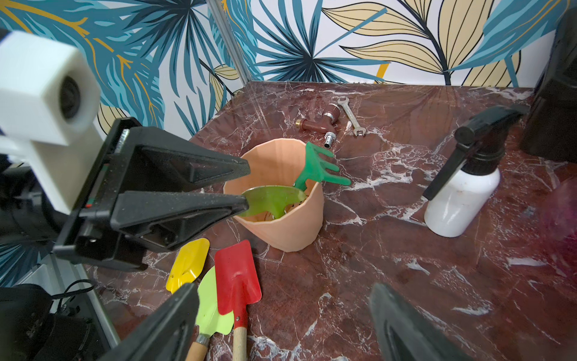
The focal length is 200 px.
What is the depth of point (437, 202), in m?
0.25
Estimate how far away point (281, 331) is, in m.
0.27
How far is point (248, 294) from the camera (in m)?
0.31
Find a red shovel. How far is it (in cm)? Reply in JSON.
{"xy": [237, 280], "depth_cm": 32.4}
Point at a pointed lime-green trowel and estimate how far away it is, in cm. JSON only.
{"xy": [211, 322], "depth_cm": 29.6}
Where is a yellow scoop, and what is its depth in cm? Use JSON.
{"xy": [187, 267], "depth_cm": 34.1}
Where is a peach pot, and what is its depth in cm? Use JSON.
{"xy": [275, 159], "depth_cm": 33.0}
